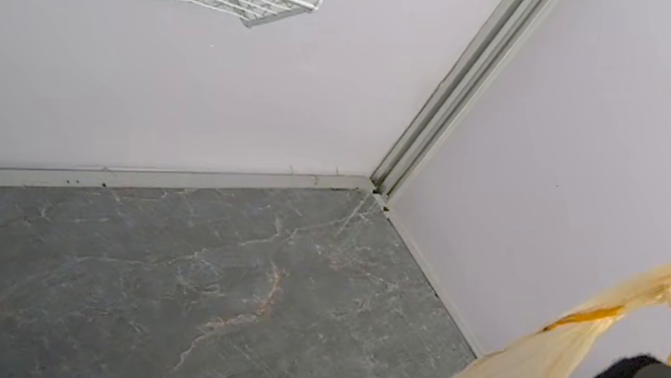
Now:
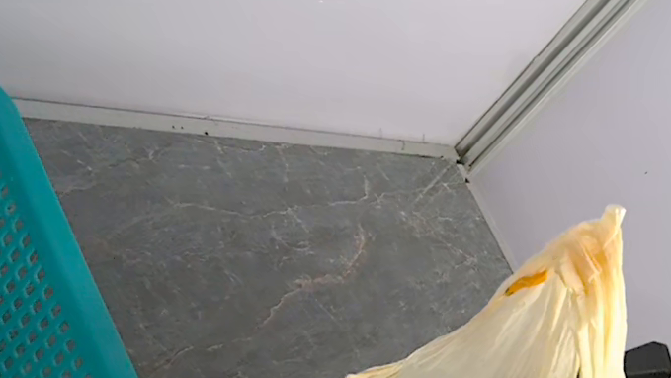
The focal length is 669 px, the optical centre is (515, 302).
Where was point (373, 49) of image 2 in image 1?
[271, 88]
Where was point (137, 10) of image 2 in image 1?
[15, 68]
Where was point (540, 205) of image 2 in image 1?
[458, 225]
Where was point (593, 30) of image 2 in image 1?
[491, 52]
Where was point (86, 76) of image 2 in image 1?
out of view
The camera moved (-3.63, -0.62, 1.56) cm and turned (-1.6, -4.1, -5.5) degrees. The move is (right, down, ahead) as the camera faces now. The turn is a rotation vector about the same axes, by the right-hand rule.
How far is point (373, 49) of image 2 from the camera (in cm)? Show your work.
Match in image 1: (271, 88)
Lens distortion: small, but non-square pixels can throw off triangulation
Depth ≈ 70.0 cm
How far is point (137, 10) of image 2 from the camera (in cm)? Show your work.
Match in image 1: (15, 68)
Lens distortion: small, but non-square pixels can throw off triangulation
Depth ≈ 51.8 cm
